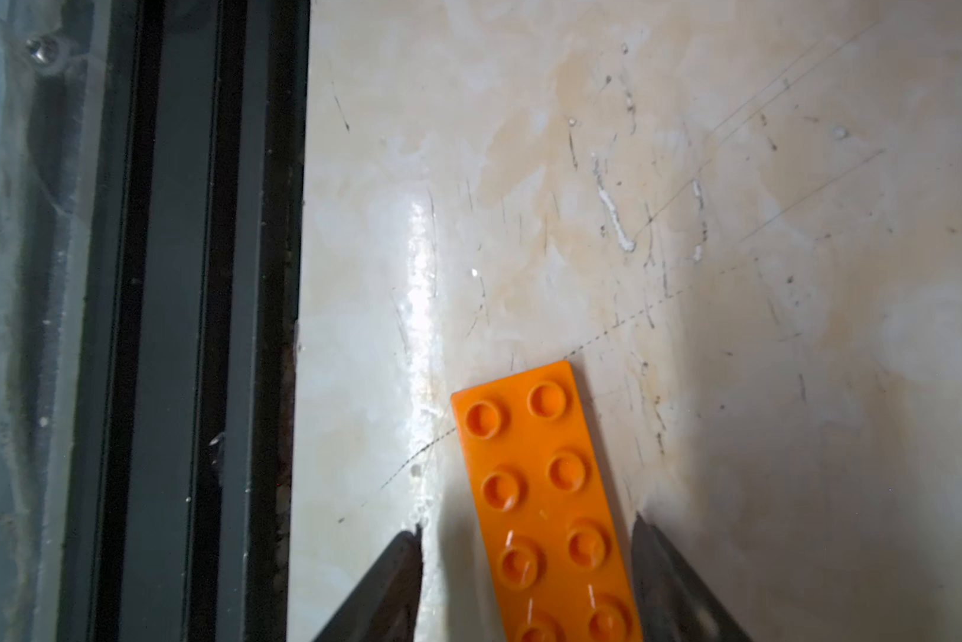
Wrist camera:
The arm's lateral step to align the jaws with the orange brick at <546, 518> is 0.4 cm to the right.
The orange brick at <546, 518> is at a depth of 9.5 cm.
